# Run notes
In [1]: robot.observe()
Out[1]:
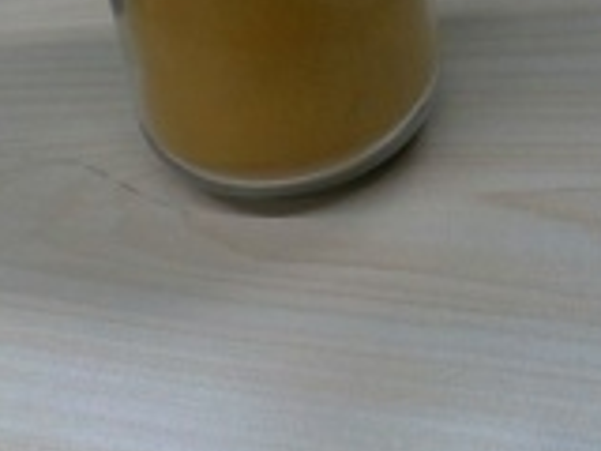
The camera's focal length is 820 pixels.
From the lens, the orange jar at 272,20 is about 0.23 m away.
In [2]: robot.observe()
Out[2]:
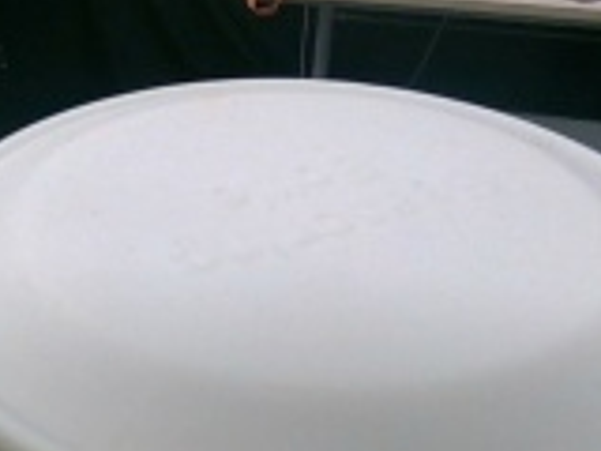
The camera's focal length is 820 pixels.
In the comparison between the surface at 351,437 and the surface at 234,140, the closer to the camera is the surface at 351,437.
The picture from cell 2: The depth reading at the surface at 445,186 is 0.08 m.
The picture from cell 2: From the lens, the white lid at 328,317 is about 0.06 m away.
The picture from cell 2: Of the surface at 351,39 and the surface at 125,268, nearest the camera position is the surface at 125,268.
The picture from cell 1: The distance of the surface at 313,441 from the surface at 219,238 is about 0.08 m.
